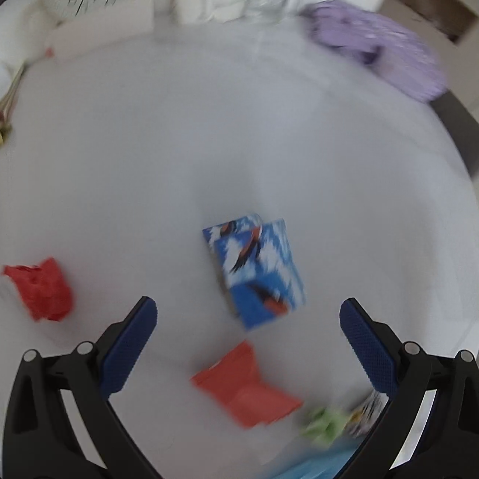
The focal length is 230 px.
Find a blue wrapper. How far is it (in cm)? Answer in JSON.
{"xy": [256, 269], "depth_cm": 13.9}
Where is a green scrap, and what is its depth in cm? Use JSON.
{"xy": [320, 424], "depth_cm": 14.0}
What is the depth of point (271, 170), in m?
0.20
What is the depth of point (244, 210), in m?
0.19
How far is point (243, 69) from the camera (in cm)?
23.9
